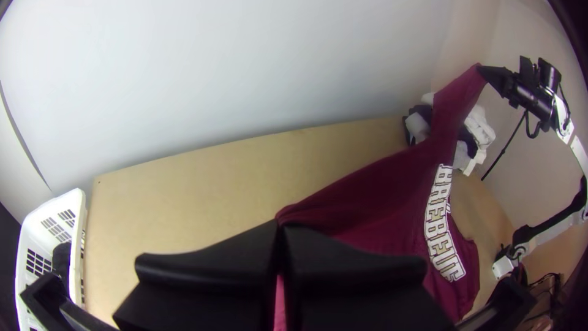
Which of pixel [323, 98] and pixel [217, 20] is the camera farther from? Answer in a sentence.
Comparing pixel [323, 98] with pixel [217, 20], the object at greater depth is pixel [323, 98].
How far is pixel [356, 103] from me, looking through this camera? Answer in a sentence.
From the viewpoint of this photo, pixel [356, 103] is 75.7 centimetres away.
is pixel [175, 236] more distant from the lens than pixel [142, 179]
no
Say the depth of pixel [126, 24]. Answer in a sentence.
Along the camera's viewing axis, pixel [126, 24] is 30.1 centimetres out.
Measure how far pixel [217, 20] and pixel [126, 24] are from each other. Answer in a sentence.
The real-world distance between pixel [217, 20] and pixel [126, 24] is approximately 22.5 centimetres.
Find the distance between pixel [135, 232] and the camera. Answer in a sentence.
From where the picture was taken, pixel [135, 232] is about 34.2 centimetres away.
